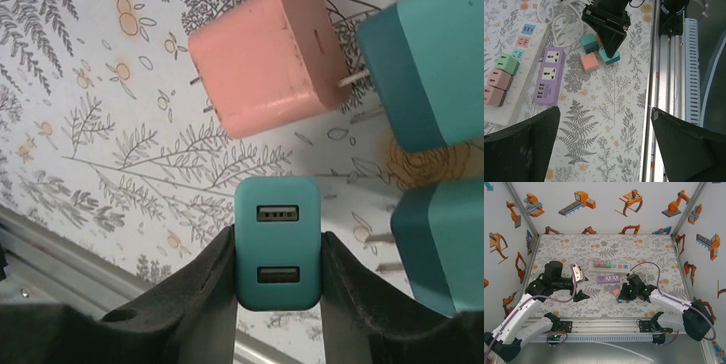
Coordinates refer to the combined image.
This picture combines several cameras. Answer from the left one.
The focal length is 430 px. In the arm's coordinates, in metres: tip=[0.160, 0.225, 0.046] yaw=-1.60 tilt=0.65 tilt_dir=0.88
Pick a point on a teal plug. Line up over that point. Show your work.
Teal plug: pixel (277, 240)
Going straight down, the gripper lands at: (326, 195)
Gap right in the image ≈ 0.009 m (as if seen from straight overhead; perspective puts the point's pixel left of the landing spot)
Gap up in the image ≈ 0.012 m (as if seen from straight overhead; perspective puts the point's pixel below the landing spot)
Image right, in the arm's axes = (cos(yaw), sin(yaw)) = (cos(-1.60), sin(-1.60)) = (-0.029, -1.000)
Image up, in the arm's axes = (-sin(yaw), cos(yaw)) = (1.000, -0.029)
Move = gap right × image right + gap up × image up = 0.009 × (-0.029, -1.000) + 0.012 × (1.000, -0.029) = (0.012, -0.009) m
Target = tip + move = (0.160, 0.225) + (0.012, -0.009) = (0.172, 0.216) m
Length of the move = √(0.012² + (-0.009)²) = 0.015 m
Already lined up (within 0.02 m)? 0.015 < 0.02, so yes
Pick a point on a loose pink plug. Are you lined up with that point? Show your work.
Loose pink plug: pixel (267, 56)
Going straight down, the gripper lands at: (326, 195)
Gap right in the image ≈ -0.010 m
Gap up in the image ≈ 0.060 m
Image right, in the arm's axes = (cos(yaw), sin(yaw)) = (cos(-1.60), sin(-1.60)) = (-0.029, -1.000)
Image up, in the arm's axes = (-sin(yaw), cos(yaw)) = (1.000, -0.029)
Move = gap right × image right + gap up × image up = -0.010 × (-0.029, -1.000) + 0.060 × (1.000, -0.029) = (0.060, 0.008) m
Target = tip + move = (0.160, 0.225) + (0.060, 0.008) = (0.220, 0.233) m
Length of the move = √(0.060² + 0.008²) = 0.061 m
Lined up (within 0.02 m)? 0.061 ≥ 0.02, so no
